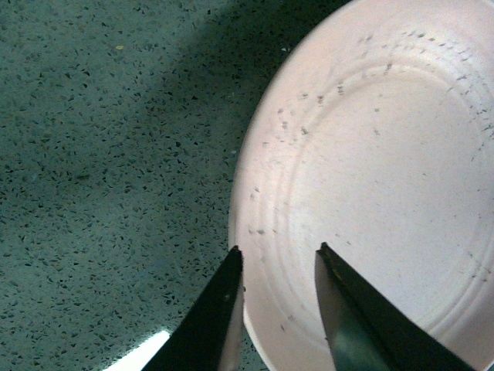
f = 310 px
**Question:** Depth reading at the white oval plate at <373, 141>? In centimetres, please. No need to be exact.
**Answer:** 18 centimeters

